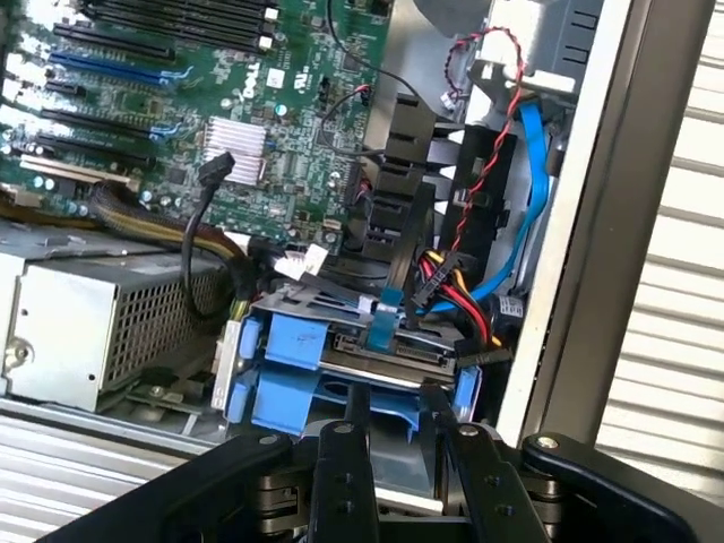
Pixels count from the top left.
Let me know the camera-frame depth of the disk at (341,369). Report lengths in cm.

21.6 cm

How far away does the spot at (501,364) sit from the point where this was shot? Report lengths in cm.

20.7 cm

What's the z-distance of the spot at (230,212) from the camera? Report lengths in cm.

34.8 cm

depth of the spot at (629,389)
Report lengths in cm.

37.3 cm

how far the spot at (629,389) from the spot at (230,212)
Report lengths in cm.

36.1 cm

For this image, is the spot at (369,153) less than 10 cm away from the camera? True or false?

false

